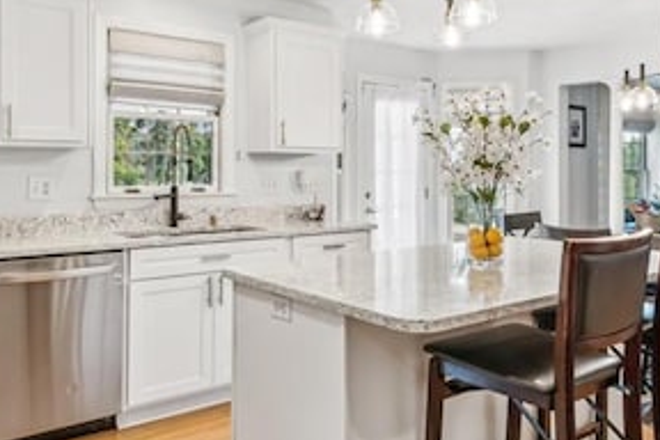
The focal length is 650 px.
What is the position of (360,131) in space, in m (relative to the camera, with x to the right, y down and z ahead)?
(0.27, -0.77, 5.50)

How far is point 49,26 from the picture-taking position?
321 cm

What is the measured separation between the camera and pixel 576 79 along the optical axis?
5.79 m

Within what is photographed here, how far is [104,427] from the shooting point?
3.26 meters

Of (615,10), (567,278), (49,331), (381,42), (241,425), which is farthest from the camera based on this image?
(381,42)

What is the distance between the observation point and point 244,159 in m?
4.27

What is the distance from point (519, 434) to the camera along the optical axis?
2049mm

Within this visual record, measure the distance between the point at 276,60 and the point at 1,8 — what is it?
1565mm

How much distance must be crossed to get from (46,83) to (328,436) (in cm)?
237

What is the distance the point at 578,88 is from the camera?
672 cm

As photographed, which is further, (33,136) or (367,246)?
(367,246)

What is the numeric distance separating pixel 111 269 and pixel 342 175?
2632 mm

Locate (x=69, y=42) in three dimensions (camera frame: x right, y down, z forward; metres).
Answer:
(-1.32, -0.91, 3.27)

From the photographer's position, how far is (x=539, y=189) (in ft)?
20.0

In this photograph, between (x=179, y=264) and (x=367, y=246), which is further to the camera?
(x=367, y=246)

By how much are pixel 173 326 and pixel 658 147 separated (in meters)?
7.79

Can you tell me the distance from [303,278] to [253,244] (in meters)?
1.64

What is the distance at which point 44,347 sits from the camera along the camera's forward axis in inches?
117

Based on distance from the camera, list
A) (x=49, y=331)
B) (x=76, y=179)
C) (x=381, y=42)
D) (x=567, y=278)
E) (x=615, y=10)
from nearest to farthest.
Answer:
(x=567, y=278) < (x=49, y=331) < (x=76, y=179) < (x=615, y=10) < (x=381, y=42)

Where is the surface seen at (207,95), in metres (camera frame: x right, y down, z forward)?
(-0.77, -0.79, 4.05)

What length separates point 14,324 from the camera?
2.88m

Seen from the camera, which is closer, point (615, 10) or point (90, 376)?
point (90, 376)

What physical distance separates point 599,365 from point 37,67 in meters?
2.85
